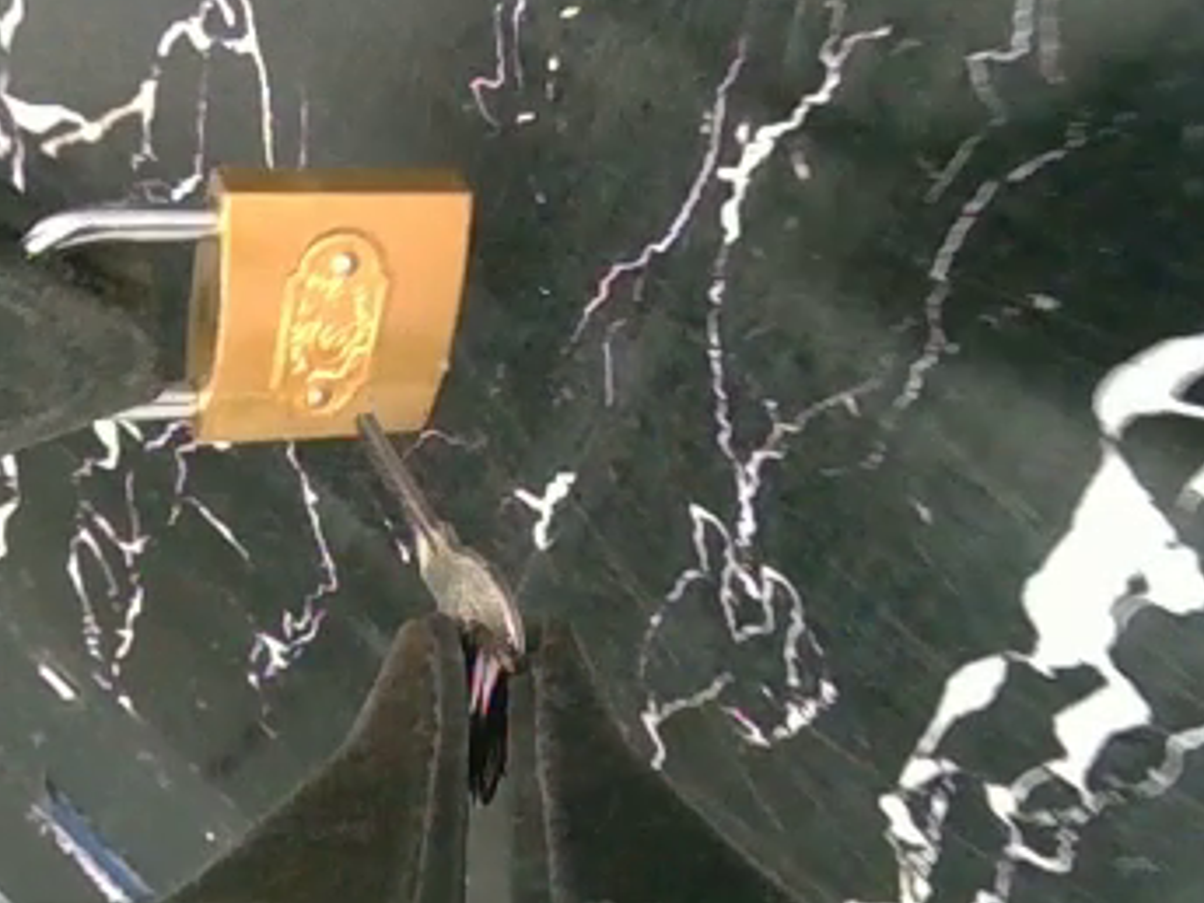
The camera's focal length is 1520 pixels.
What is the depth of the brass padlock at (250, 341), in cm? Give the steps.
Real size ~ 3.4 cm
Opposite edges: (250, 173), (250, 439)
Size in pixels = 439 - 173 = 266 px
Depth = focal length * real size / size in pixels = 1520 * 3.4 / 266 = 19.4 cm
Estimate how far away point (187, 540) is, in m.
0.298
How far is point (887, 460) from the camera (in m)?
0.193
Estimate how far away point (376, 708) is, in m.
0.116
